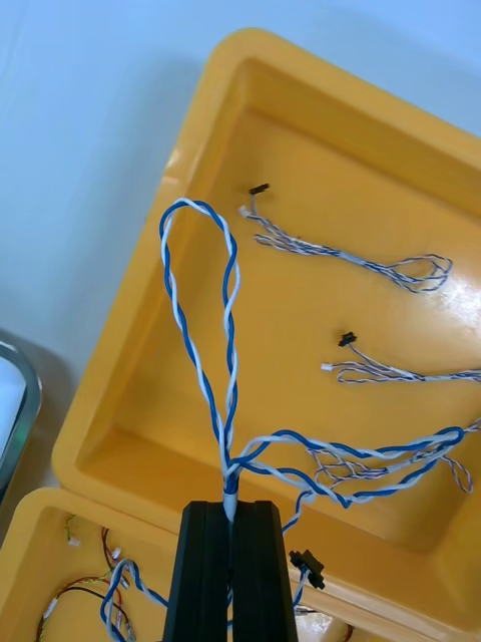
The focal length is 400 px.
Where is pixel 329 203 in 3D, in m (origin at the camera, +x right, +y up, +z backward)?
(0.072, 0.086, -0.291)

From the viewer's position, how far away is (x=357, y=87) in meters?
0.22

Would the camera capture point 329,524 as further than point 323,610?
Yes

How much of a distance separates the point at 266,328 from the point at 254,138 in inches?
5.51

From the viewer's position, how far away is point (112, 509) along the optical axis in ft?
0.88

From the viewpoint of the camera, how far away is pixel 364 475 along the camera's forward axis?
0.33 m

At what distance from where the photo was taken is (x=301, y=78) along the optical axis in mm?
221

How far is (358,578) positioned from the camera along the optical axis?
0.29m

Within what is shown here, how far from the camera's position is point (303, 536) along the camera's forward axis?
0.994ft

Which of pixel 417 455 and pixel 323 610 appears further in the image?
pixel 417 455

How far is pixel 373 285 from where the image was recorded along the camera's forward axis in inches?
11.82

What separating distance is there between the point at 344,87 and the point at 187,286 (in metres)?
0.17

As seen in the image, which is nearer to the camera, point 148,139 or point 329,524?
point 148,139

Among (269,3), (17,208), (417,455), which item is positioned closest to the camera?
(269,3)

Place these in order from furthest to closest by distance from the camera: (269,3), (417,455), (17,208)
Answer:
1. (417,455)
2. (17,208)
3. (269,3)

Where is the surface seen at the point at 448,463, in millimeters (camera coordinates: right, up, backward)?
(181, -120, -327)

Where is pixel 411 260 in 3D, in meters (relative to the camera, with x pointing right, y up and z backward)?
(0.135, 0.045, -0.296)

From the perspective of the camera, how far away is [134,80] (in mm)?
280

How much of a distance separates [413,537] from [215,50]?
397 millimetres

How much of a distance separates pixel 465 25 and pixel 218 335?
0.911 feet

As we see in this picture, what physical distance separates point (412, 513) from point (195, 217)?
1.005 feet

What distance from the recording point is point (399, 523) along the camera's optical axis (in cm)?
33.9

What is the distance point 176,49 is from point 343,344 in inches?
9.64
